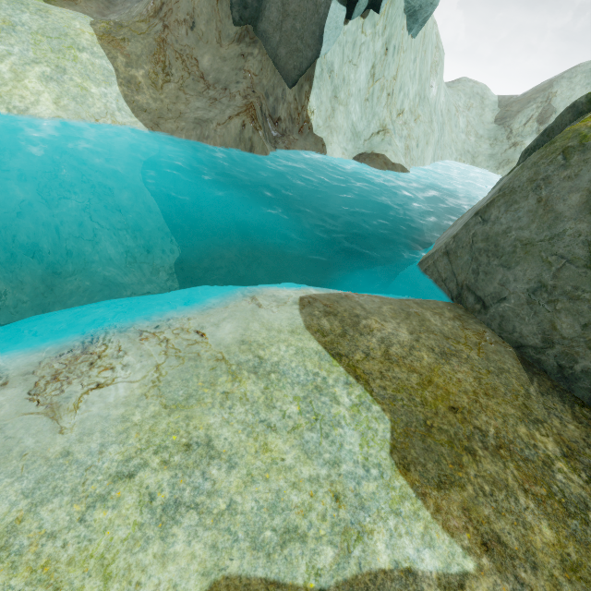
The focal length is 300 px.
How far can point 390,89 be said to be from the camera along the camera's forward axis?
20688mm

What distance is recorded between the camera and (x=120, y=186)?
43.7ft

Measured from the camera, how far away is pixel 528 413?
6.00 metres

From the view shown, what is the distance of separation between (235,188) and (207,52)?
7753 millimetres

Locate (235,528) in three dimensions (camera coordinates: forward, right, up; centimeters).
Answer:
(345, -71, -272)

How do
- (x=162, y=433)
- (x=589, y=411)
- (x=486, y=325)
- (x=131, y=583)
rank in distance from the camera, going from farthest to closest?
(x=486, y=325) → (x=589, y=411) → (x=162, y=433) → (x=131, y=583)

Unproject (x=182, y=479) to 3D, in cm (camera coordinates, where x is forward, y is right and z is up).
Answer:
(368, -141, -230)

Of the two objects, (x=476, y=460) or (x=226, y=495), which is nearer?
(x=226, y=495)

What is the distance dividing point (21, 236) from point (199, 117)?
9.65m

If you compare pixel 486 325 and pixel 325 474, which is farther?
pixel 486 325

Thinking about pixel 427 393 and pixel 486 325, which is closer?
pixel 427 393

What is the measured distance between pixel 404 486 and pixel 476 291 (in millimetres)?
6073

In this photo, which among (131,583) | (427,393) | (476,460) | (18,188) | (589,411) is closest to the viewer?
(131,583)

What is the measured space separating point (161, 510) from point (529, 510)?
207 inches

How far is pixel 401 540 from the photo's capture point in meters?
3.77

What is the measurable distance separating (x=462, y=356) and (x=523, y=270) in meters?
2.74

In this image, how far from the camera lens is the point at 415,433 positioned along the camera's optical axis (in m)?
4.99

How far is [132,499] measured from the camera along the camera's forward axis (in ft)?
11.2

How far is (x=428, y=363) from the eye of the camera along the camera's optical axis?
251 inches

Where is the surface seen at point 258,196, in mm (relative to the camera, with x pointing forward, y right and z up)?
(16609, -2102, 5580)

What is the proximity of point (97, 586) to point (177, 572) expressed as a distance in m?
0.73

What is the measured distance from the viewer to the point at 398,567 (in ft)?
11.6

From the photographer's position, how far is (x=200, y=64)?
16.1 metres
